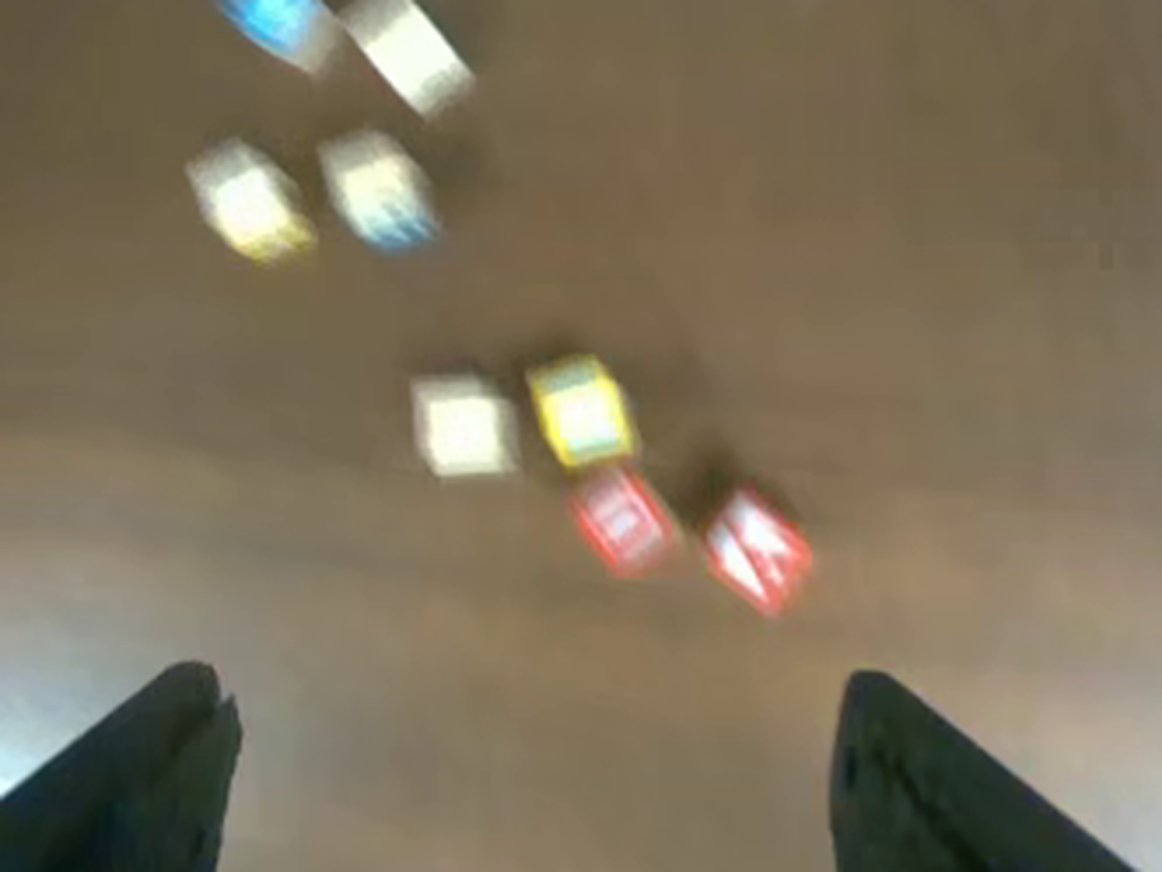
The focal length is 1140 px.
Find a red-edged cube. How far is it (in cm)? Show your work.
Position in the image: (761, 555)
Endpoints: (719, 514), (795, 591)
Apparent size = √((795 − 719)² + (591 − 514)²) = 108 px
Physical size ≈ 4.5 cm
Depth = focal length × physical size / apparent size = 1140 × 4.5 / 108 = 47.5 cm
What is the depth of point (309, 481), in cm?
51.8
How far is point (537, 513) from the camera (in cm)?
49.1
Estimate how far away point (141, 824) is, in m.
0.07
